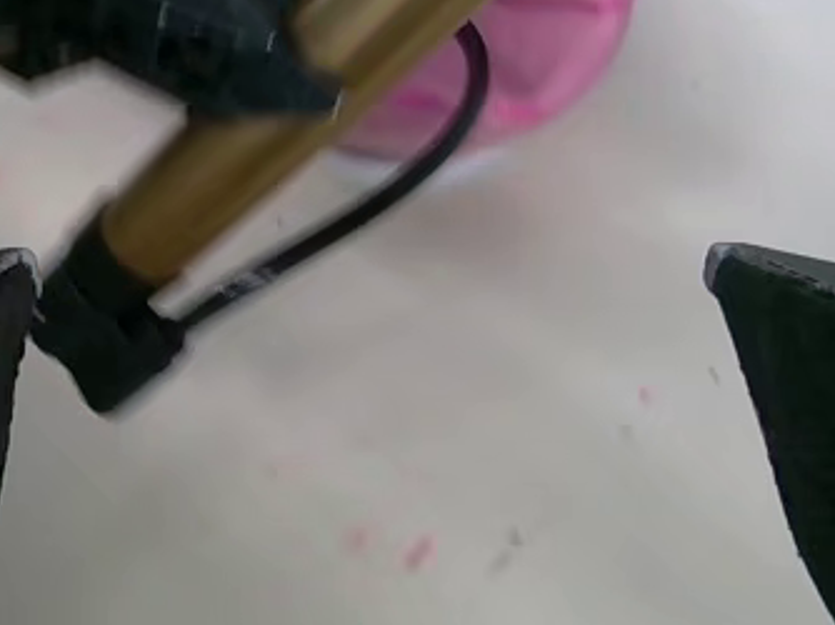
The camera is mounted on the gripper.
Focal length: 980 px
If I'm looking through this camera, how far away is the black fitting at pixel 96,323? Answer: About 26.0 cm from the camera.
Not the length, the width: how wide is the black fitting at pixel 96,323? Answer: Looks like 4.1 cm.
